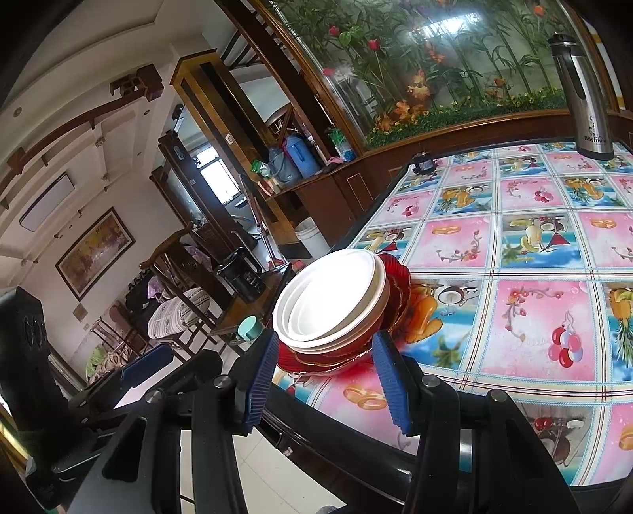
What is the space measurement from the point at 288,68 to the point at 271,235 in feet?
5.261

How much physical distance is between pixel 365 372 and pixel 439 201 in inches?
15.49

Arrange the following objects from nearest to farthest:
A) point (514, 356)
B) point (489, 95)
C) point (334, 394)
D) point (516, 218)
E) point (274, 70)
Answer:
point (514, 356)
point (334, 394)
point (516, 218)
point (489, 95)
point (274, 70)

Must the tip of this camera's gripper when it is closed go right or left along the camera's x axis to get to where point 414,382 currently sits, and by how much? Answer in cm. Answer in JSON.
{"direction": "right", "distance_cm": 3.2}

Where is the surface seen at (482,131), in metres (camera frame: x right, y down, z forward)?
(0.854, -0.756, 0.936)

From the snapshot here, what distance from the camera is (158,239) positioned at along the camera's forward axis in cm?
393.8

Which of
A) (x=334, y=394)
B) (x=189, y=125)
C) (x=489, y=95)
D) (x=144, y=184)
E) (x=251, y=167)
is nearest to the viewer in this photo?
(x=334, y=394)

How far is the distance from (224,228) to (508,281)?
12.591ft

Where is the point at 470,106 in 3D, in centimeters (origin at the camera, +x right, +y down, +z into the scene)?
(82.5, -92.1, 93.3)

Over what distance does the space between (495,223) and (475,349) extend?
227mm

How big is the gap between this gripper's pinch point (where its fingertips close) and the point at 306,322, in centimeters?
16.6

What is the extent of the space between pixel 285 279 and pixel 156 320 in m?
1.299

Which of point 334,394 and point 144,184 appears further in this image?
point 144,184

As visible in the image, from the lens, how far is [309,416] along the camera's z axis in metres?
0.236

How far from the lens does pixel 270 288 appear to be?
1.212 meters

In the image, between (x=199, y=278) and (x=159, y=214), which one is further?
(x=159, y=214)

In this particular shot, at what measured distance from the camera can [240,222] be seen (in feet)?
13.493

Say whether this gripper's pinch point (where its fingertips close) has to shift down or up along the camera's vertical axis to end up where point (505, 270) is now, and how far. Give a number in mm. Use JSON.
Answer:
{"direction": "up", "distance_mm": 38}

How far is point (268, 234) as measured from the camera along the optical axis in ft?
8.436

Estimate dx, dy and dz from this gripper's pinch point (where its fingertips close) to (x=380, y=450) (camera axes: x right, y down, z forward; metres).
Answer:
(0.050, 0.122, 0.040)

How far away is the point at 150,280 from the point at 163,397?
156.45 inches

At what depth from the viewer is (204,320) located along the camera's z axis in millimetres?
1152

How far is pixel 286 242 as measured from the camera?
2555 millimetres

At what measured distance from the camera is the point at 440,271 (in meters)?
0.312

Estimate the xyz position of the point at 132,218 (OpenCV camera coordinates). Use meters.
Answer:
(-3.672, -1.024, 3.564)

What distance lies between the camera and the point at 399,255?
393 mm
